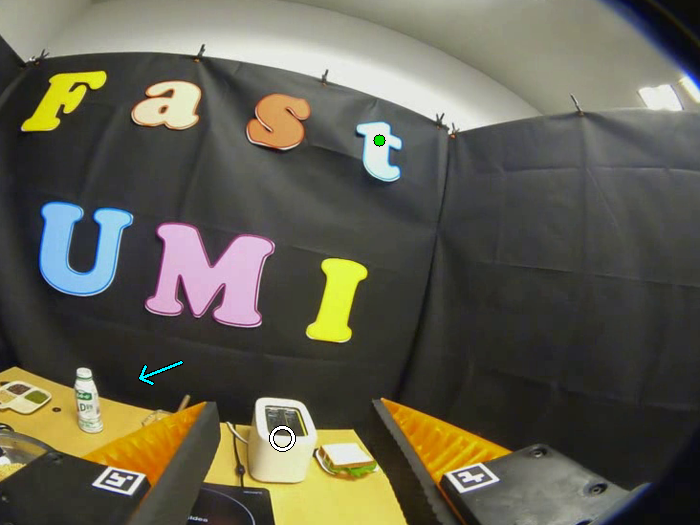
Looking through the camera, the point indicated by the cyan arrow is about 77.0 centimetres away.
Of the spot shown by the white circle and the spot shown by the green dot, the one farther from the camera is the spot shown by the green dot.
